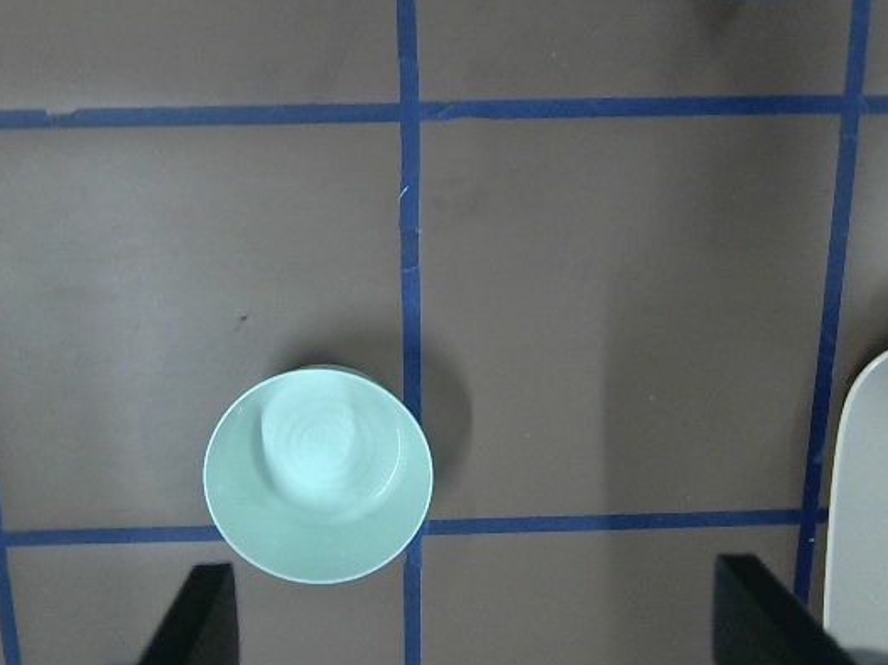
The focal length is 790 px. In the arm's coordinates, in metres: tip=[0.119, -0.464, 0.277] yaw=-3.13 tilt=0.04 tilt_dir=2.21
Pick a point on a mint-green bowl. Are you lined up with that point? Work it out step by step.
Mint-green bowl: at (316, 471)
Spot straight below the gripper: (423, 325)
Error right in the image ≈ -0.064 m
Error up in the image ≈ -0.084 m
Image right, in the arm's axes = (cos(yaw), sin(yaw)) = (cos(-3.13), sin(-3.13)) = (-1.000, -0.012)
Image up, in the arm's axes = (-sin(yaw), cos(yaw)) = (0.012, -1.000)
Move = error right × image right + error up × image up = -0.064 × (-1.000, -0.012) + (-0.084) × (0.012, -1.000) = (0.063, 0.085) m
Target = tip + move = (0.119, -0.464) + (0.063, 0.085) = (0.182, -0.379) m
Length of the move = √(0.063² + 0.085²) = 0.106 m
Lined up (within 0.02 m)? 0.106 ≥ 0.02, so no
